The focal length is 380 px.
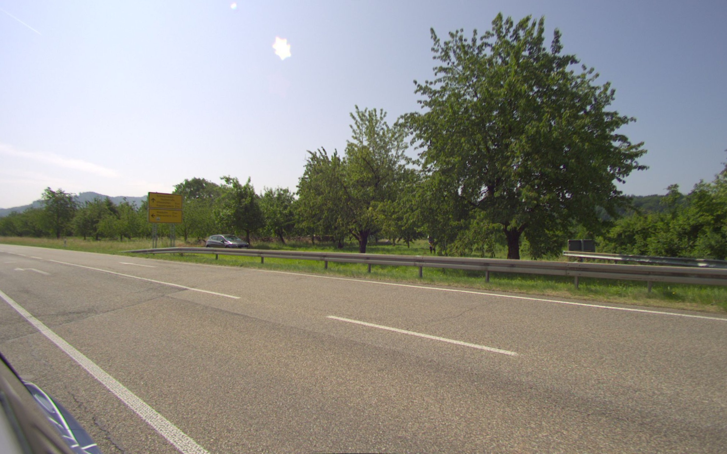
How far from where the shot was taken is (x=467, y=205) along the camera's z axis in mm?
15453

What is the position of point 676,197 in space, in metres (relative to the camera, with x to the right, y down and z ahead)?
(33.44, -2.86, 39.60)

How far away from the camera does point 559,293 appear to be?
823 cm

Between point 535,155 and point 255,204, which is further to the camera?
point 255,204

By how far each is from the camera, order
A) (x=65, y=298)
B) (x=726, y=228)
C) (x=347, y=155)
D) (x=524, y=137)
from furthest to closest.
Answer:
(x=726, y=228) → (x=347, y=155) → (x=524, y=137) → (x=65, y=298)

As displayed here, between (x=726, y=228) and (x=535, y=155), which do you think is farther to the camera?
(x=726, y=228)

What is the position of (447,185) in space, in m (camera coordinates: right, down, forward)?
(3.77, -1.66, 15.85)

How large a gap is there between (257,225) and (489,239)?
987 inches

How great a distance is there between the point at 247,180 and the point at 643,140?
29562 millimetres

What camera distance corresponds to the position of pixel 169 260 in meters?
21.5

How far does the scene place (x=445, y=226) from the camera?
54.0 feet

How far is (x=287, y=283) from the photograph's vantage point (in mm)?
11195

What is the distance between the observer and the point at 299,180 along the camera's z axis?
36.7 metres

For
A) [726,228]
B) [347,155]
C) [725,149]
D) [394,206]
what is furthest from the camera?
[726,228]

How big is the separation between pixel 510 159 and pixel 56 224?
9244 centimetres

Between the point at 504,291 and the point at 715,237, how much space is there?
36.7 meters

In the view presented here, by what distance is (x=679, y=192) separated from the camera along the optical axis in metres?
39.4

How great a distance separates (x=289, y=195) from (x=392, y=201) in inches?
846

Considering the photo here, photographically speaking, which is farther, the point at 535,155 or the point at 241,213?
the point at 241,213

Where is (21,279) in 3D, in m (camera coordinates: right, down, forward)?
(-12.03, 1.86, 13.51)

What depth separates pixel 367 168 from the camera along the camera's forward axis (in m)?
22.2

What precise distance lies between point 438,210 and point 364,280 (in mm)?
7359

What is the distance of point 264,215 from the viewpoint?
39.7 meters
